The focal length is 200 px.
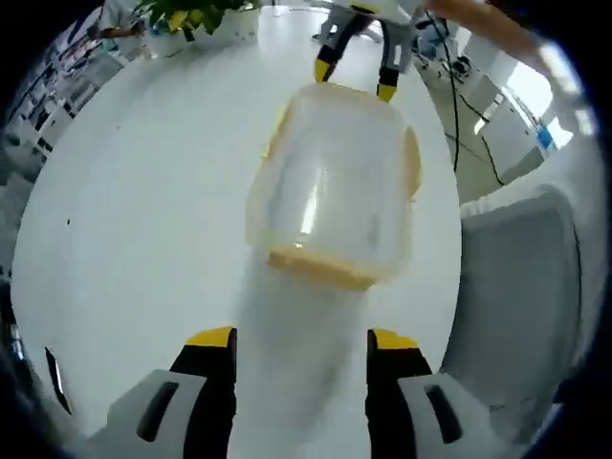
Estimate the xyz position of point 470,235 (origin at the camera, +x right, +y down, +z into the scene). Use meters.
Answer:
(0.228, -0.001, 0.206)

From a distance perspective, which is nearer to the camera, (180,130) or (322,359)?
(322,359)

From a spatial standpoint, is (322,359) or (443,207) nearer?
(322,359)

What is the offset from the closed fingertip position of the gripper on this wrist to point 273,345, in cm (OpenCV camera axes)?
(-2.4, 4.4, 3.1)

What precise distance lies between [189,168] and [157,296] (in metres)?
0.148

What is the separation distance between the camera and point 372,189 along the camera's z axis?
0.678ft

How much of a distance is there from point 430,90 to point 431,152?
254.8cm

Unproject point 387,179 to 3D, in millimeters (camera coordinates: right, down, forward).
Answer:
(97, -66, 213)

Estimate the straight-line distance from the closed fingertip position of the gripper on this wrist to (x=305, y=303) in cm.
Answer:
4.5

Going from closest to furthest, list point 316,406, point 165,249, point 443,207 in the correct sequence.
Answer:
point 316,406 < point 165,249 < point 443,207

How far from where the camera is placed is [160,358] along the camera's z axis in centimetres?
13.7

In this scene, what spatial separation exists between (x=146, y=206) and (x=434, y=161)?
1.258ft

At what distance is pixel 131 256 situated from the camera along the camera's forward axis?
166mm

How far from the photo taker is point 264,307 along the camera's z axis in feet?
0.541

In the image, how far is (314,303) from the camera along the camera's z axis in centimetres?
16.9

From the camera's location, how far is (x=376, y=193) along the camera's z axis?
20.6 cm

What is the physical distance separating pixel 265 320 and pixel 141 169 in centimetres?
25.6

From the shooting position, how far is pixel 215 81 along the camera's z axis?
26.5 centimetres

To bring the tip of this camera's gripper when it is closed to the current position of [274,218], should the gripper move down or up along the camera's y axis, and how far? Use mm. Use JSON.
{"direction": "up", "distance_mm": 67}

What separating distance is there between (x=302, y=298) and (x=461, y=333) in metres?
0.223

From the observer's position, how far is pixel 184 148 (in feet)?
0.695

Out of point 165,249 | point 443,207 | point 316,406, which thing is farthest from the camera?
point 443,207

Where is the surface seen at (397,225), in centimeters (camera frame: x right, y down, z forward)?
(9.8, -1.2, 19.6)

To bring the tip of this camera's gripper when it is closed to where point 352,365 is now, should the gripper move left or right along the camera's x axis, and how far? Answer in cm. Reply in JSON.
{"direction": "right", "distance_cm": 4.7}

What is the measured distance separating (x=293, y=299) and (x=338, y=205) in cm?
10.0

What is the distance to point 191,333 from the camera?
5.95 inches

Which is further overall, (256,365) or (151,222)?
(151,222)
